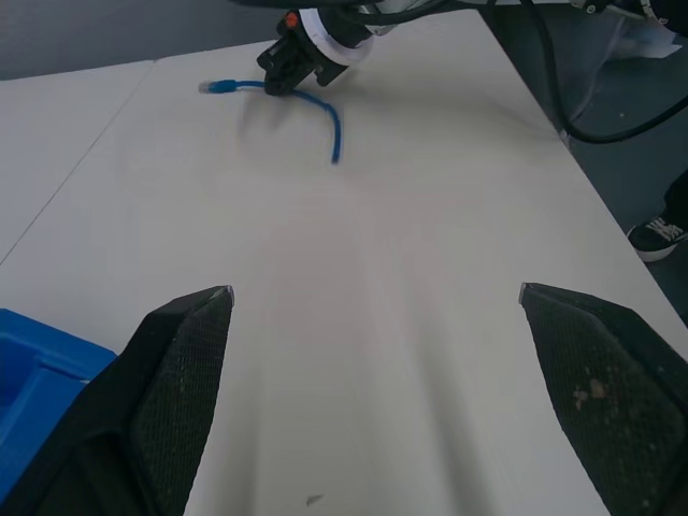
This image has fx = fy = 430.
[request] Is the spot at pixel (138, 487) or the spot at pixel (448, 436) the nearer one? Answer in a sentence.
[reply] The spot at pixel (138, 487) is closest.
[request] Which is closer: the spot at pixel (650, 415), the spot at pixel (330, 182)? Answer in a sentence.
[reply] The spot at pixel (650, 415) is nearer the lens.
[request] Need to know how much deeper the spot at pixel (299, 87) is than the spot at pixel (549, 143). Answer in a sentence.
[reply] Depth difference is 9.0 cm.
